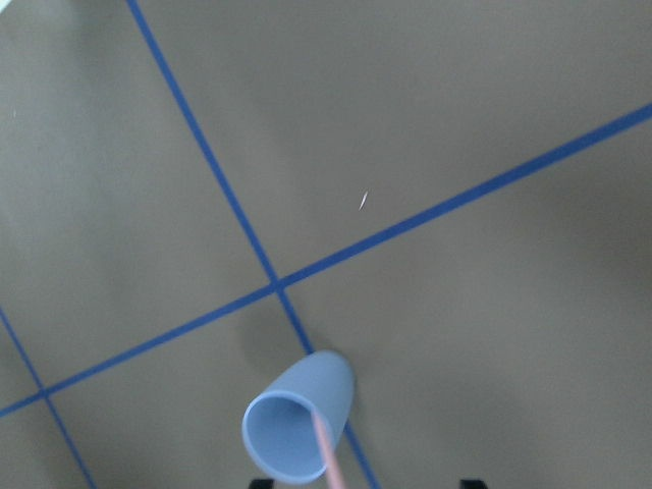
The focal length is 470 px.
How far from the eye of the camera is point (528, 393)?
16.25 inches

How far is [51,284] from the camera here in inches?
23.04

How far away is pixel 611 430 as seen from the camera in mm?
395

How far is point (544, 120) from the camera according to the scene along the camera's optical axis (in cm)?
36.1

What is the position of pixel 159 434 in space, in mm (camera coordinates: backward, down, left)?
(-580, 236, 207)

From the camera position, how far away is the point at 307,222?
1.473ft

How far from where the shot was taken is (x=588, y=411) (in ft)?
1.308

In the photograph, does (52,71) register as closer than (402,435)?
No

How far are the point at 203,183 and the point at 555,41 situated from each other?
13.16 inches

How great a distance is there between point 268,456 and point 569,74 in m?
0.389

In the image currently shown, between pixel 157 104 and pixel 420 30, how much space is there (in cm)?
26.7

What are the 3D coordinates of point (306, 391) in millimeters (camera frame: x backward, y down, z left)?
(-382, 121, 17)

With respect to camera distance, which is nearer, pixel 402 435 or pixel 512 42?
pixel 512 42

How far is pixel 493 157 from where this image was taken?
380 millimetres

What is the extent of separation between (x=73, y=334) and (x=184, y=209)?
24.8 centimetres

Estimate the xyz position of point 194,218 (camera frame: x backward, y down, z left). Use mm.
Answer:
(-491, -25, 139)

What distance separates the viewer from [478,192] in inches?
15.33

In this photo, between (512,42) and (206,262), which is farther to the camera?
(206,262)

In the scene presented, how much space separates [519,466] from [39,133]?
0.612 meters

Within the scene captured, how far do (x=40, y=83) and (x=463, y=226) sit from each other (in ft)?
1.569

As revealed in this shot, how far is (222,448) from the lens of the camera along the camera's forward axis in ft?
1.803

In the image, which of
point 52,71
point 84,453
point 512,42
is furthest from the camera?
point 84,453

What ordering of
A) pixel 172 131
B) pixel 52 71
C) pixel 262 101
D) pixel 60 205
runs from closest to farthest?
1. pixel 262 101
2. pixel 172 131
3. pixel 52 71
4. pixel 60 205
